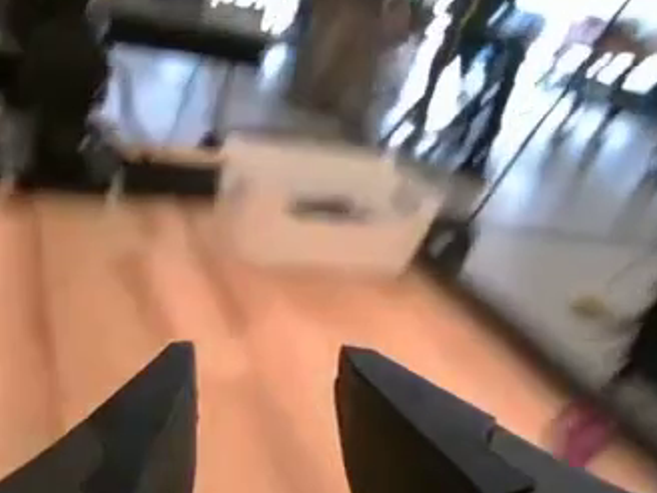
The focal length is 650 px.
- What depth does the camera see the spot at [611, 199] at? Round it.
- 442 cm.
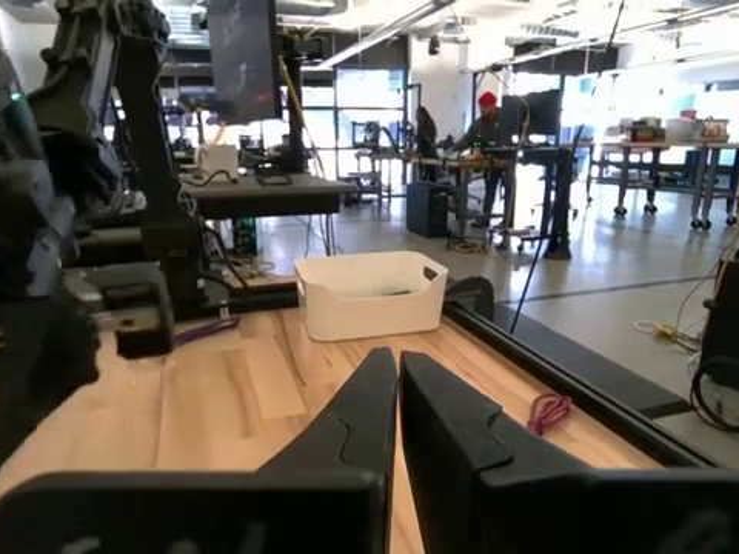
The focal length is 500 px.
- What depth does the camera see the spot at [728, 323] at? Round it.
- 207 cm.
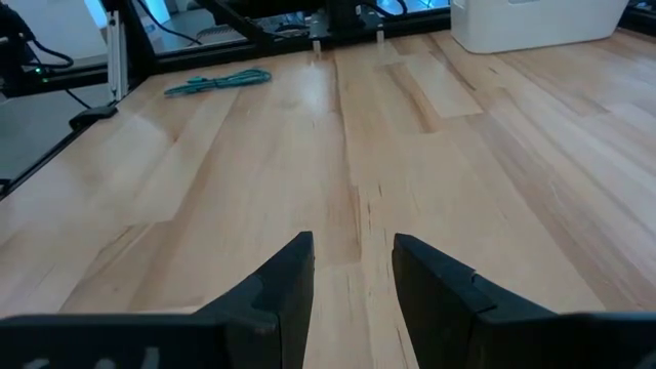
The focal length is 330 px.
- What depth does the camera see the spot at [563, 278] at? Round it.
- 17 cm.
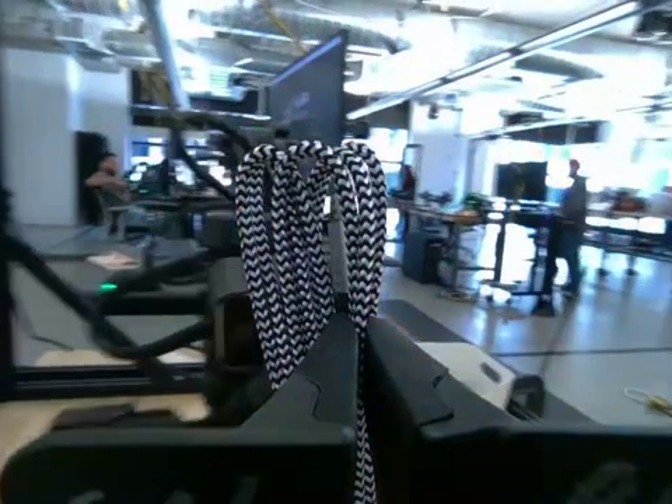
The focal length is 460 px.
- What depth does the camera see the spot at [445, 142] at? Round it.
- 515 cm.
